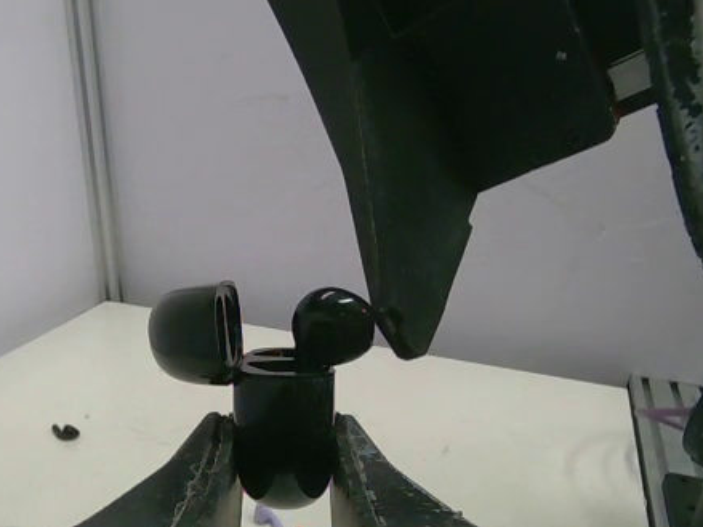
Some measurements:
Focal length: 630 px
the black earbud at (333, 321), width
0.6 in, roughly.
